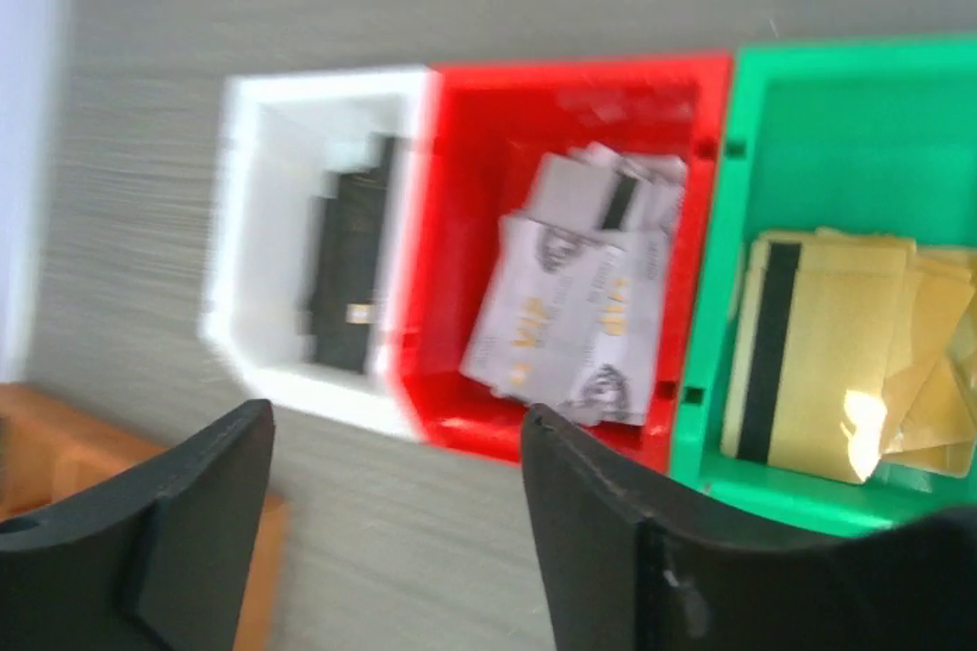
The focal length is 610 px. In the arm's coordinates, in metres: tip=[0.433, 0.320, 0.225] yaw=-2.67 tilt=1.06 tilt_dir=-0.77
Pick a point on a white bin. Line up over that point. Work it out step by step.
White bin: at (238, 280)
Going straight down, the gripper lands at: (580, 409)
Error right in the image ≈ -0.167 m
Error up in the image ≈ 0.073 m
Image right, in the arm's axes = (cos(yaw), sin(yaw)) = (cos(-2.67), sin(-2.67)) = (-0.891, -0.454)
Image up, in the arm's axes = (-sin(yaw), cos(yaw)) = (0.454, -0.891)
Move = error right × image right + error up × image up = -0.167 × (-0.891, -0.454) + 0.073 × (0.454, -0.891) = (0.182, 0.011) m
Target = tip + move = (0.433, 0.320) + (0.182, 0.011) = (0.615, 0.331) m
Length of the move = √(0.182² + 0.011²) = 0.182 m
Lined up to begin with (within 0.02 m)? 0.182 ≥ 0.02, so no
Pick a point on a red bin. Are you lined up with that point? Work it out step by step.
Red bin: at (462, 210)
Going straight down, the gripper lands at: (580, 409)
Error right in the image ≈ -0.040 m
Error up in the image ≈ 0.097 m
Image right, in the arm's axes = (cos(yaw), sin(yaw)) = (cos(-2.67), sin(-2.67)) = (-0.891, -0.454)
Image up, in the arm's axes = (-sin(yaw), cos(yaw)) = (0.454, -0.891)
Move = error right × image right + error up × image up = -0.040 × (-0.891, -0.454) + 0.097 × (0.454, -0.891) = (0.080, -0.068) m
Target = tip + move = (0.433, 0.320) + (0.080, -0.068) = (0.513, 0.252) m
Length of the move = √(0.080² + (-0.068)²) = 0.105 m
Lined up (within 0.02 m)? 0.105 ≥ 0.02, so no
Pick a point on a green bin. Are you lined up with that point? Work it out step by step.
Green bin: at (826, 84)
Going straight down, the gripper lands at: (580, 409)
Error right in the image ≈ 0.106 m
Error up in the image ≈ 0.114 m
Image right, in the arm's axes = (cos(yaw), sin(yaw)) = (cos(-2.67), sin(-2.67)) = (-0.891, -0.454)
Image up, in the arm's axes = (-sin(yaw), cos(yaw)) = (0.454, -0.891)
Move = error right × image right + error up × image up = 0.106 × (-0.891, -0.454) + 0.114 × (0.454, -0.891) = (-0.043, -0.150) m
Target = tip + move = (0.433, 0.320) + (-0.043, -0.150) = (0.390, 0.170) m
Length of the move = √((-0.043)² + (-0.150)²) = 0.156 m
Lined up (within 0.02 m)? 0.156 ≥ 0.02, so no
